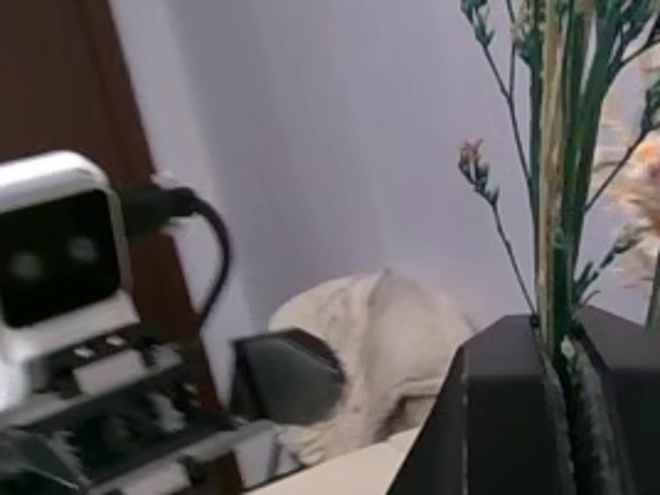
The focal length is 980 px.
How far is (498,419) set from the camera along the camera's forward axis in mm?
72

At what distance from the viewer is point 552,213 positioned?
9.7 cm

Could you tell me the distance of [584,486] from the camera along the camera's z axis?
0.225 feet

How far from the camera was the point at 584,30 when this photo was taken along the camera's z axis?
90 mm

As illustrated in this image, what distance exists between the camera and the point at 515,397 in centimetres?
7.4

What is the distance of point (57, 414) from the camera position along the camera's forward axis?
299mm

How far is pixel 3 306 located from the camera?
297mm

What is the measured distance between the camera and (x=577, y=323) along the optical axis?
0.288ft

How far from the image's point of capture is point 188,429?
303mm
